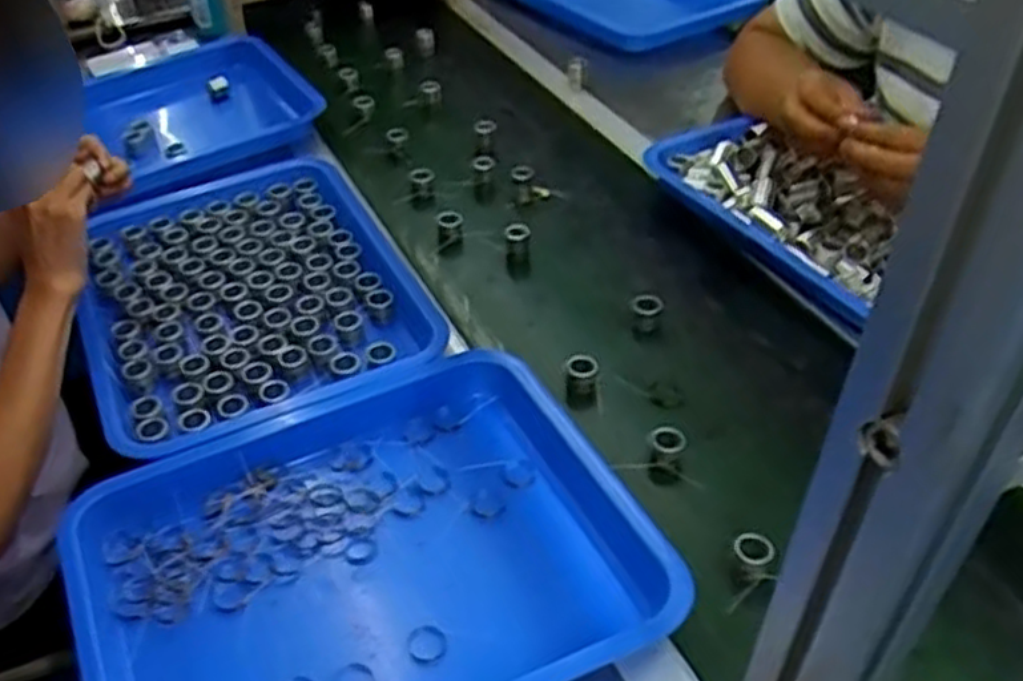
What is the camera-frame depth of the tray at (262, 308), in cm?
86.7
